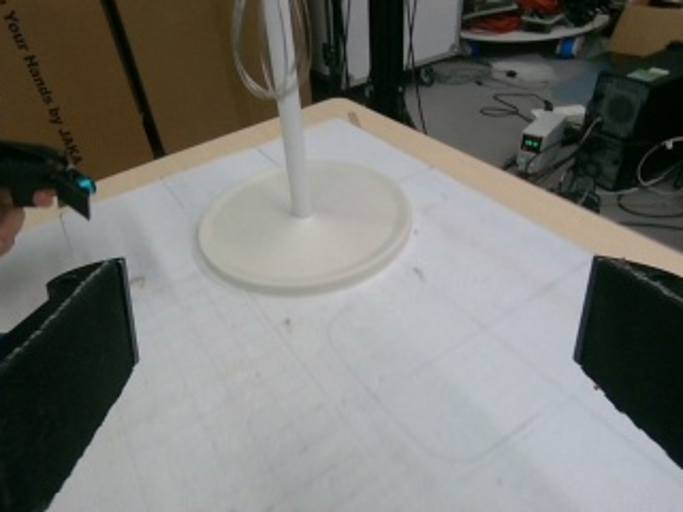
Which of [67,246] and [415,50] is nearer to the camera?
[67,246]

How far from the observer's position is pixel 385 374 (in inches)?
12.50

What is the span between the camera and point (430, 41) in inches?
99.53

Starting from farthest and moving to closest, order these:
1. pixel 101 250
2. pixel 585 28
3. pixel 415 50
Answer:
pixel 585 28, pixel 415 50, pixel 101 250

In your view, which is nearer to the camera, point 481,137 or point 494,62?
point 481,137

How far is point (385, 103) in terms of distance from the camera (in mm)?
1590

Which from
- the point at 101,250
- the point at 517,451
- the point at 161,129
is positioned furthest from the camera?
the point at 161,129

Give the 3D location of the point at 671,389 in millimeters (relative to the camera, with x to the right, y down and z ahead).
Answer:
(52, 21, 77)

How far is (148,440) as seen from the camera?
289 mm

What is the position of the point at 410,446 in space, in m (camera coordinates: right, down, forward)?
(0.040, 0.113, 0.278)

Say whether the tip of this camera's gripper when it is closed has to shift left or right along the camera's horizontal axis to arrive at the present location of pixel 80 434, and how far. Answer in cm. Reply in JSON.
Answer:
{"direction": "left", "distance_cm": 4.1}

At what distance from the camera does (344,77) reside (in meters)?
2.093

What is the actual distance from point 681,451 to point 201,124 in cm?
210.8

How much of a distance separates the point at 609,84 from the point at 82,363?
1.755 metres

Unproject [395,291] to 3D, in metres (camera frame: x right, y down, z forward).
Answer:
(0.043, 0.028, 0.378)

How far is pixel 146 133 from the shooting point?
1.932 meters

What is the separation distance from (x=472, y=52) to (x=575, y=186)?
1557 mm

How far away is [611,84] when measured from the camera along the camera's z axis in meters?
1.491

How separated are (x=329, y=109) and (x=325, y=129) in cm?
11.3

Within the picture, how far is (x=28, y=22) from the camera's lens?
147.4 cm

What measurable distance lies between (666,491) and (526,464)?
6.5cm

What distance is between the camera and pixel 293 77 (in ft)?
1.162

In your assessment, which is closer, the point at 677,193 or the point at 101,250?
the point at 101,250

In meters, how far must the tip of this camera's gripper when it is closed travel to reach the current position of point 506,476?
0.207

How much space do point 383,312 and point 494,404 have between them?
0.103 metres

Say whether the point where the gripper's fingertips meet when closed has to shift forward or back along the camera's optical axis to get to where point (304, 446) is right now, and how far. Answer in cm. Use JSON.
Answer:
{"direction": "forward", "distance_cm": 16.7}

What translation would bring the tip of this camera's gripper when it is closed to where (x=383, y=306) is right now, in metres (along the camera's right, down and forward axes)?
(0.032, 0.033, 0.254)
